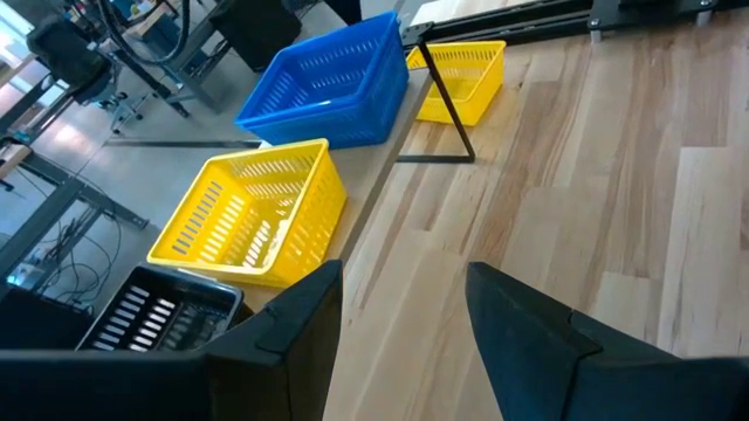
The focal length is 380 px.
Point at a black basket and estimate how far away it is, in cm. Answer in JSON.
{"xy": [170, 310], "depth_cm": 34.7}
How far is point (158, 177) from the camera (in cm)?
311.5
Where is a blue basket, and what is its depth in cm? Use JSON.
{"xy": [300, 95], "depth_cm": 43.5}
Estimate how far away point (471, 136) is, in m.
0.518
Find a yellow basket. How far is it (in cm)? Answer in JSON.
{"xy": [251, 227], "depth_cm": 39.1}
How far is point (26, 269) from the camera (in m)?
2.647
